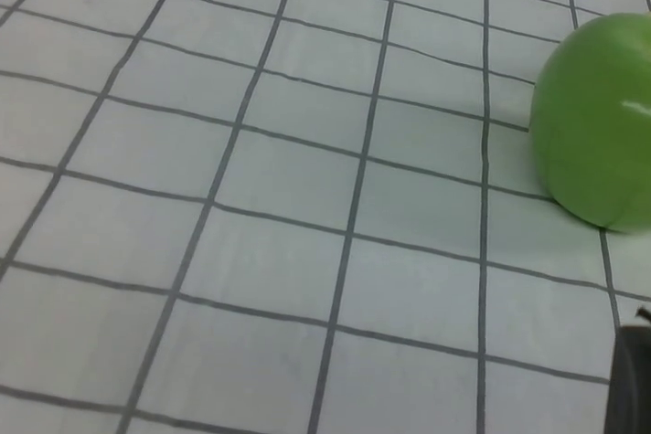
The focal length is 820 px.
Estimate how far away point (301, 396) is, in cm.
24.0
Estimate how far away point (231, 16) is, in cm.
36.4
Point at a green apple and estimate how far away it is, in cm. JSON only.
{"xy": [643, 120], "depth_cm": 28.5}
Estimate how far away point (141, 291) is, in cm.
25.2
